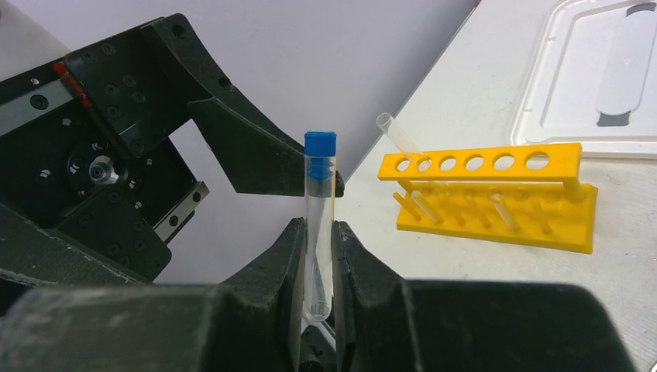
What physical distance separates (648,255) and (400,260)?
0.862 ft

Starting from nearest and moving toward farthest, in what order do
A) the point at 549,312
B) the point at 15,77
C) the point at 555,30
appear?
the point at 549,312, the point at 15,77, the point at 555,30

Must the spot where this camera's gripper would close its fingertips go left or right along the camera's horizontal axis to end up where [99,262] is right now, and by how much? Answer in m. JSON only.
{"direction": "left", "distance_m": 0.071}

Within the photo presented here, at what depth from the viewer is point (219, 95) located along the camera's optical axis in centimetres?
16.4

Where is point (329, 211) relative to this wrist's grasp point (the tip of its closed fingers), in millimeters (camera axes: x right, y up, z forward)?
(4, 7, -11)

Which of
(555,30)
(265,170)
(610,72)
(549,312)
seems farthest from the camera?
(555,30)

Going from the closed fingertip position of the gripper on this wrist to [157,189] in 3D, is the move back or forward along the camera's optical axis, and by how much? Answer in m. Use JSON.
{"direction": "forward", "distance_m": 0.032}

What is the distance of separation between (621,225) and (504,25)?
1.354 ft

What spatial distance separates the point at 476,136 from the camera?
509 mm

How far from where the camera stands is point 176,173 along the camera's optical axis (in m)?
0.190

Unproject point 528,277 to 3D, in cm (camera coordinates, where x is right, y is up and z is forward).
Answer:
(22.3, -10.2, 36.7)

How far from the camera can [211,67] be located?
6.65 inches

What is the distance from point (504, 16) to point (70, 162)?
0.697 m

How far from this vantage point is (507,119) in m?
0.489

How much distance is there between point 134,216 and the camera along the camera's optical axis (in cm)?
15.5

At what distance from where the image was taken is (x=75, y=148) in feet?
0.482

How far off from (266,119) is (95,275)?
0.098 metres

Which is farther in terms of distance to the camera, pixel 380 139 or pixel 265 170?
pixel 380 139

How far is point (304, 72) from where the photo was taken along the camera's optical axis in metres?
0.579

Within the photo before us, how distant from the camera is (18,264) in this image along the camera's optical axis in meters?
0.097

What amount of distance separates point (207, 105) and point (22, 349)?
15.0 centimetres

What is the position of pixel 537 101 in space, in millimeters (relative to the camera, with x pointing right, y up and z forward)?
(298, 119, 470)

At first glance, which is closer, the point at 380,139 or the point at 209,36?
the point at 209,36

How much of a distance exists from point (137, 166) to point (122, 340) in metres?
0.162

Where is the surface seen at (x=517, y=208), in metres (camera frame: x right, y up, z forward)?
(0.229, -0.027, 0.400)

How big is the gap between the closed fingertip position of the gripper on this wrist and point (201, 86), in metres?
0.088

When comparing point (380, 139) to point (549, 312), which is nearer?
point (549, 312)
